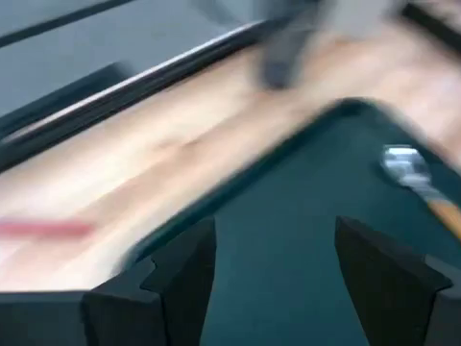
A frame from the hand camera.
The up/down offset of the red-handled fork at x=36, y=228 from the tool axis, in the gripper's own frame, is 11 cm down.
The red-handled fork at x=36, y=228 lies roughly 33 cm from the fingertips.
